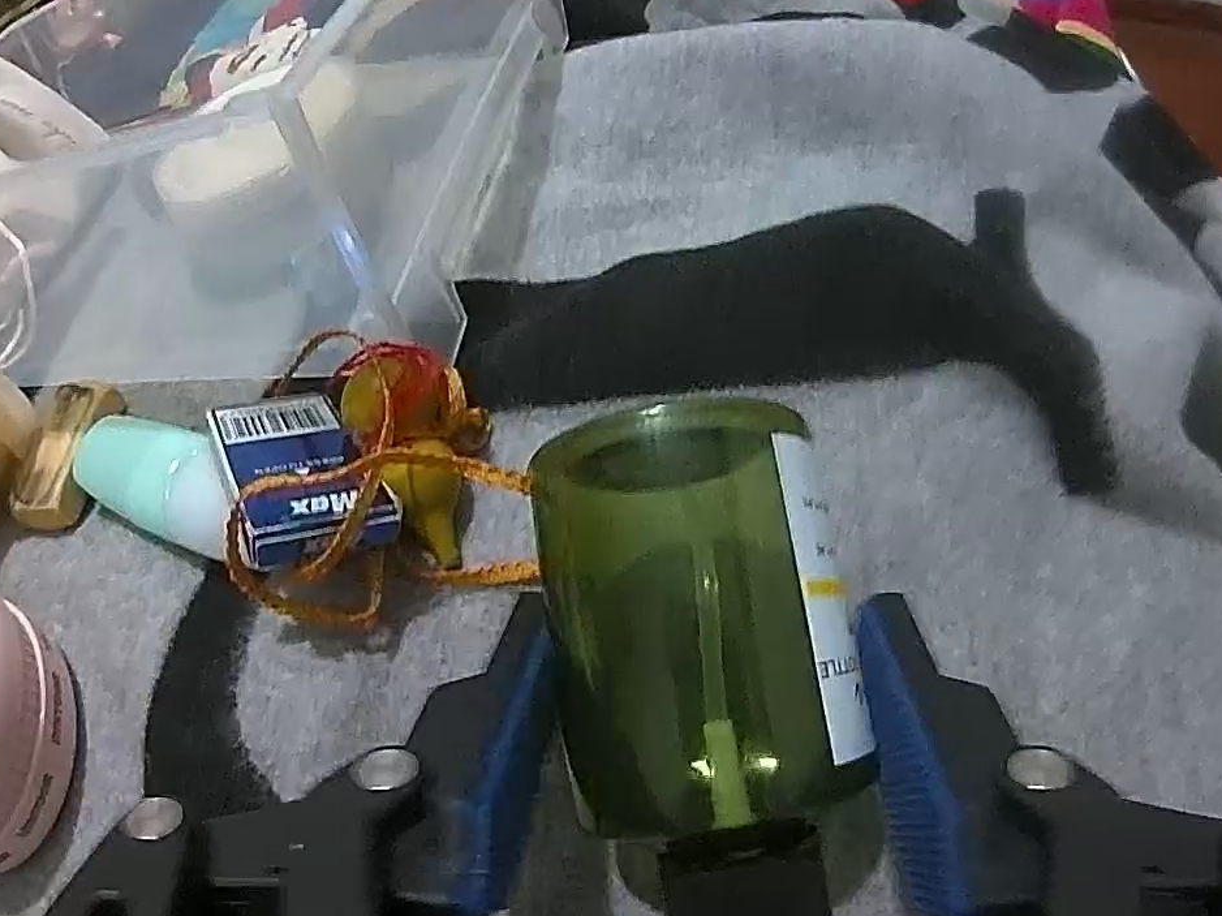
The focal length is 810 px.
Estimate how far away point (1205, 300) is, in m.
0.15
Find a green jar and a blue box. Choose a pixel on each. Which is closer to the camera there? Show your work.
Green jar: at (685, 537), depth ≈ 9.6 cm
Blue box: at (272, 437), depth ≈ 13.8 cm
Compare the depths: 9.6 < 13.8
Closer: green jar
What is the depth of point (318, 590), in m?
0.13
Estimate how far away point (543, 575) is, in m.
0.11
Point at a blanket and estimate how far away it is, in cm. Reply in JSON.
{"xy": [1097, 514], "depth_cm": 13.6}
